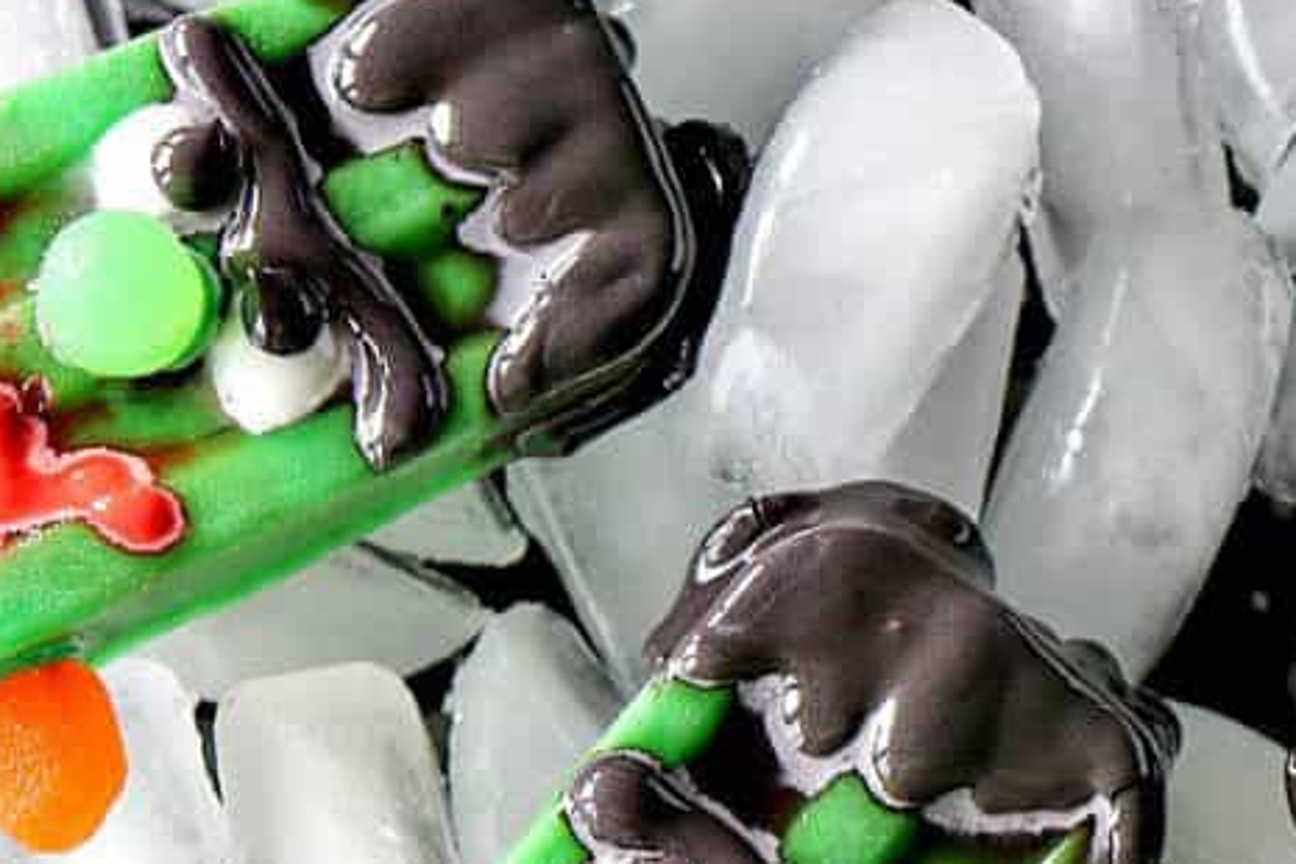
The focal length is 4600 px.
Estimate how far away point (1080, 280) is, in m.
0.518
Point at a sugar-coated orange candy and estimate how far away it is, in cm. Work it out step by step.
Position in the image: (40, 753)
Endpoints: (1, 678), (85, 840)
Size in pixels = √((85 − 1)² + (840 − 678)²) = 182 px
Real size ≈ 1.9 cm
Distance = focal length × real size / size in pixels = 4600 × 1.9 / 182 = 48.0 cm
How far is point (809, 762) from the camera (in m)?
0.474
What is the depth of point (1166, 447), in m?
0.510
